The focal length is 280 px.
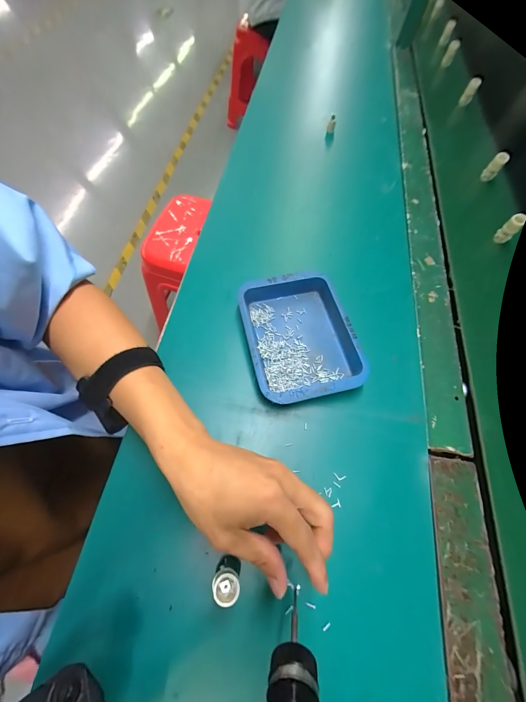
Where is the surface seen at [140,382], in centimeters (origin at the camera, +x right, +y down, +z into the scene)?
(-10.2, 2.6, 23.3)

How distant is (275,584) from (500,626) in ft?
0.660

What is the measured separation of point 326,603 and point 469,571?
0.425 feet

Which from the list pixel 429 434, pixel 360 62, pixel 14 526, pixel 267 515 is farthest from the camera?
pixel 360 62

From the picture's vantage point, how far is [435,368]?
1.089 ft

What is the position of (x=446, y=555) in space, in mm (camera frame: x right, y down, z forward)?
(164, 182, 249)

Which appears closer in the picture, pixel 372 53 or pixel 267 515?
pixel 267 515

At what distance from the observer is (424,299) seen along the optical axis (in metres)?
0.373

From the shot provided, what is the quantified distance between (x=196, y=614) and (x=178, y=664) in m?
0.030

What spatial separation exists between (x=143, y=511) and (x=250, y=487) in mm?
143

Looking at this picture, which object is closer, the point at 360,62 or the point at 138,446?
the point at 138,446

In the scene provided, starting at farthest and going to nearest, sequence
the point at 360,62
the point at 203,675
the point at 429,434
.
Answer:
the point at 360,62, the point at 429,434, the point at 203,675

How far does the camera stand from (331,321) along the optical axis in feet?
1.095

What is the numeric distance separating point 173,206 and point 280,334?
65.1 cm

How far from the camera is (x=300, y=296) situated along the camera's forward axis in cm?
36.1

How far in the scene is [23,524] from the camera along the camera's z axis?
0.246 m

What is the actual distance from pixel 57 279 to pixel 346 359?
0.942 feet

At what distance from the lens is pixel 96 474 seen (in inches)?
12.60

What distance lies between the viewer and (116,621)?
0.222m

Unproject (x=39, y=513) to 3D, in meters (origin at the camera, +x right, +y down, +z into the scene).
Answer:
(-0.209, 0.152, 0.262)

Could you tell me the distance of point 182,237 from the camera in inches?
29.87

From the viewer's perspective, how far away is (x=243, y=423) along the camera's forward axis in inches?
11.54

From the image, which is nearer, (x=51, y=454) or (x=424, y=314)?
(x=51, y=454)
